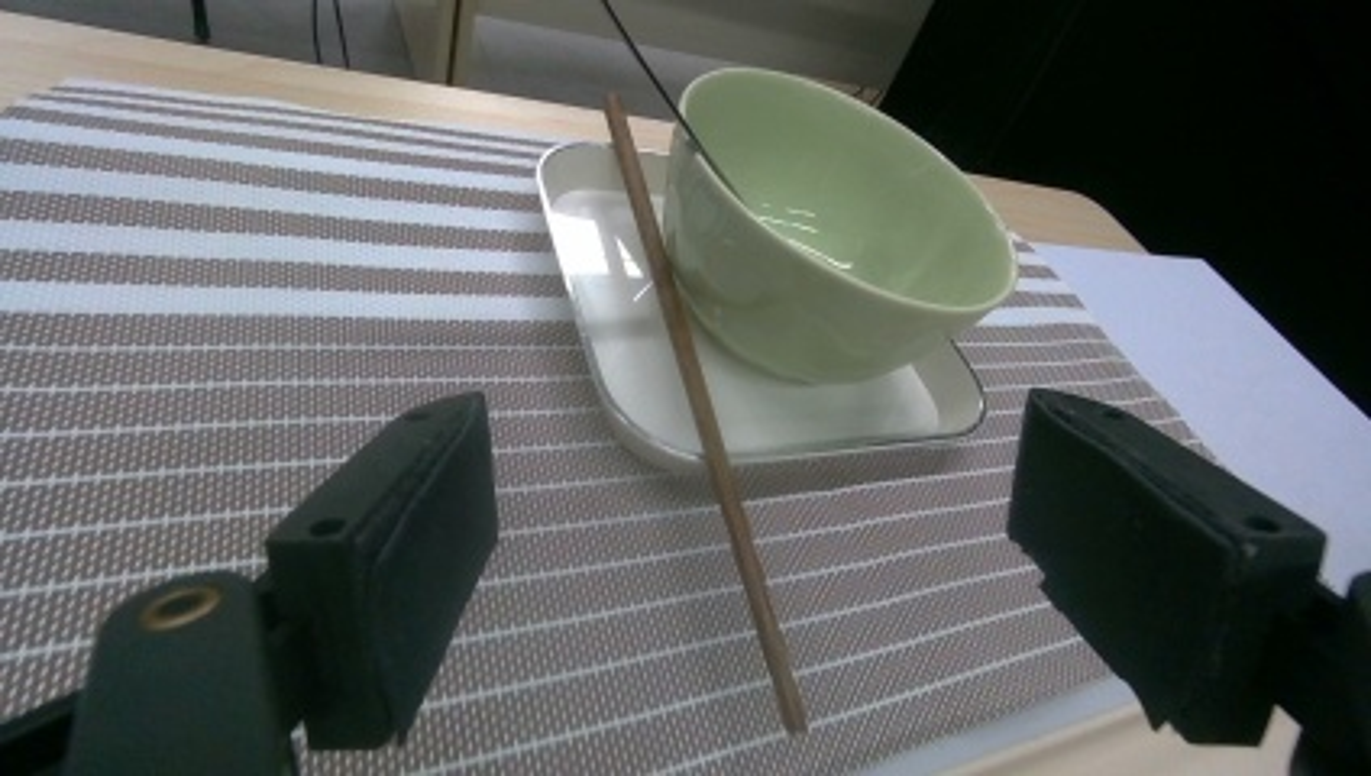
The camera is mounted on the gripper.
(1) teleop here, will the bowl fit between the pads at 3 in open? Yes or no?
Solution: no
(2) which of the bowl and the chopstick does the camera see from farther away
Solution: The bowl is further.
